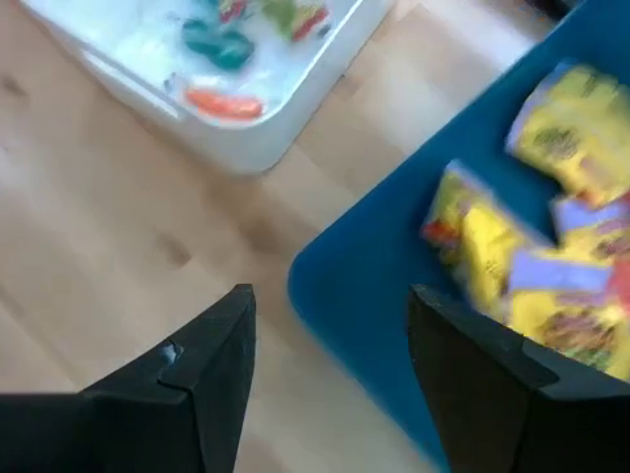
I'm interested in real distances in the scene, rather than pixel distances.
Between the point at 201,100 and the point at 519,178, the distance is 19.5 cm.
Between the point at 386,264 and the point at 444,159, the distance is 7.2 cm.
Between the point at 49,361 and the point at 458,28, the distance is 31.8 cm.
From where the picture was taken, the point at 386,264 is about 24.4 cm away.
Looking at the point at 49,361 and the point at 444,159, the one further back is the point at 444,159.
